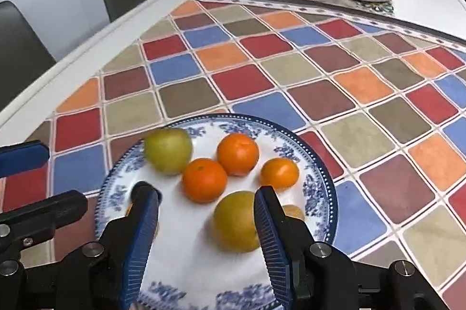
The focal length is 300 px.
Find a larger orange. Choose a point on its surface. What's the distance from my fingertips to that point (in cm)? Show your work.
Where the fingertips would meet: at (208, 196), depth: about 12.9 cm
Larger orange: at (205, 179), depth: about 24.8 cm
Ahead = object depth - fingertip depth = 24.8 - 12.9 = 11.9 cm
Right of the fingertips: about -0.1 cm
Down from the fingertips: about 1.8 cm
Distance = sqrt(ahead^2 + right^2 + down^2) = sqrt(11.9^2 + (-0.1)^2 + 1.8^2) = 12.0 cm
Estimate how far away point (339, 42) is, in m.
0.447
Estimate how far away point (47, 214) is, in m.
0.116
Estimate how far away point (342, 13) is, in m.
0.532
